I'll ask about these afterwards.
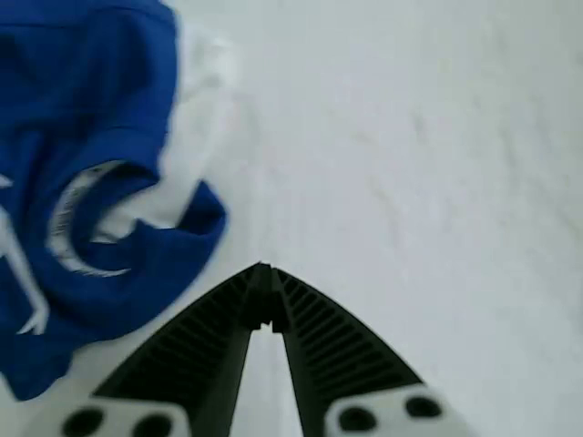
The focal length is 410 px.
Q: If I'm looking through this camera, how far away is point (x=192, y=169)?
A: 21.4cm
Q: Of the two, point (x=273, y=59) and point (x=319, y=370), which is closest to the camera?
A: point (x=319, y=370)
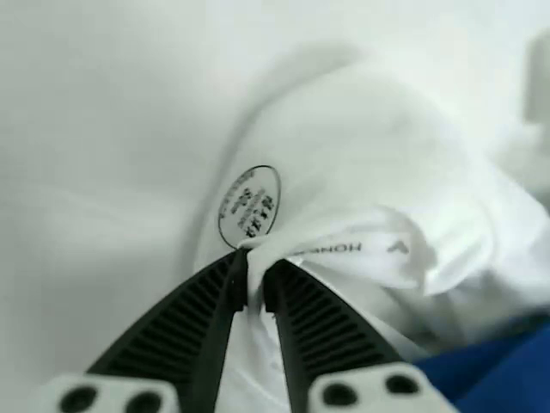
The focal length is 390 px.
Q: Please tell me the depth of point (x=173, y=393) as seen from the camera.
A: 7.3cm
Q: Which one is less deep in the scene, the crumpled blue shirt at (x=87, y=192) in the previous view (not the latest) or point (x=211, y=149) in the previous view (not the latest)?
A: the crumpled blue shirt at (x=87, y=192) in the previous view (not the latest)
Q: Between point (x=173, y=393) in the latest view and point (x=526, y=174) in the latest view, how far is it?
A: 13.7cm
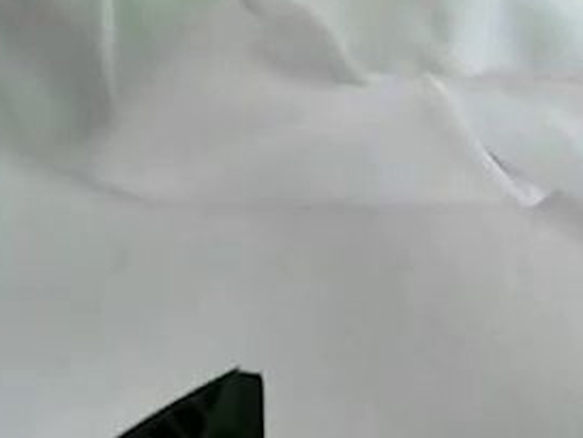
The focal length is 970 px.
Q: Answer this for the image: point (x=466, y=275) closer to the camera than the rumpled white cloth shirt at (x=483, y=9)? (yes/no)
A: no
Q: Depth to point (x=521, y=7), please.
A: 17.7cm
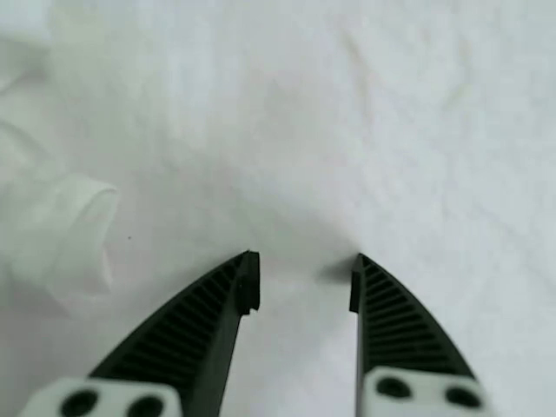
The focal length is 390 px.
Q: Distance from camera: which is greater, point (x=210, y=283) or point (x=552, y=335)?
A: point (x=552, y=335)
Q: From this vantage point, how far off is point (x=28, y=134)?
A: 13.4cm
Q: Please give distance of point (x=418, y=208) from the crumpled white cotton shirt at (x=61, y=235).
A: 12.6cm
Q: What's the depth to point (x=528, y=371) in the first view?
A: 18.7cm
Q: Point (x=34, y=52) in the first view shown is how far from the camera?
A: 19.1cm
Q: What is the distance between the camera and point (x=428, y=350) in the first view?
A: 19.5cm
